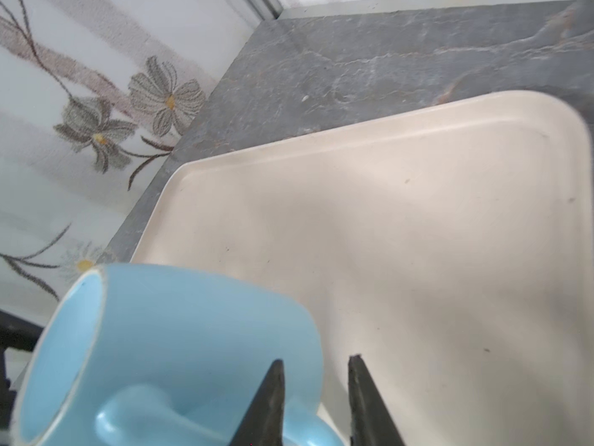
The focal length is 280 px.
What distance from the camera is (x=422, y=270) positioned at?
138 mm

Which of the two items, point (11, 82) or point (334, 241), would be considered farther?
point (11, 82)

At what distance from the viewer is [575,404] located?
89 millimetres

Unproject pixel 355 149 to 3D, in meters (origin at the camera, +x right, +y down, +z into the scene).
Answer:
(0.042, -0.049, 0.198)

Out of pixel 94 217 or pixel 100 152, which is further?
pixel 94 217

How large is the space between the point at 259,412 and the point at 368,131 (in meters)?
0.16

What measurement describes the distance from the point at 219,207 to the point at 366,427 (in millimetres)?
244

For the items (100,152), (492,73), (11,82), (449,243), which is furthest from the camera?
(100,152)

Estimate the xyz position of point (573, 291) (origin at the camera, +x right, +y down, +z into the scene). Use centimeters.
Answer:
(10.0, 2.3, 9.8)

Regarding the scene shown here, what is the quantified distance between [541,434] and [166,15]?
1.753 feet

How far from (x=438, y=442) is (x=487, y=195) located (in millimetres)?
101

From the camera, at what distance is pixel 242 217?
0.25m

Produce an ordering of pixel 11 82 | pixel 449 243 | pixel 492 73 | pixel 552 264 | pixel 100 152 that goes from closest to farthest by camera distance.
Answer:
pixel 552 264 < pixel 449 243 < pixel 492 73 < pixel 11 82 < pixel 100 152

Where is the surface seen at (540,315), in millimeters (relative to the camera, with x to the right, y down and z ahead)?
(92, 33, 103)

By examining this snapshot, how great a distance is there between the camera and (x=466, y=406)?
0.11 m

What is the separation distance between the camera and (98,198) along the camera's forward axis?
18.33 inches

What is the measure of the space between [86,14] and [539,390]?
0.54 meters

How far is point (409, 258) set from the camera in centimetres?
14.4

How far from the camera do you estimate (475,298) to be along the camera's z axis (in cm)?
11.9

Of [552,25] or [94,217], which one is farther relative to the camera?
[94,217]

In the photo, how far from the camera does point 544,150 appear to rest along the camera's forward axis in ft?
0.40

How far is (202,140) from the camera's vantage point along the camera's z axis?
38.9 centimetres

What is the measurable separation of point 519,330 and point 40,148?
542 mm
